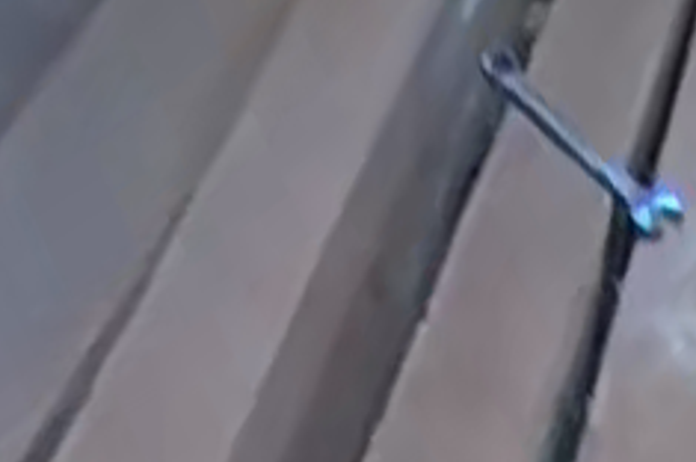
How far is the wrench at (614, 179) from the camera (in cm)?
77.9
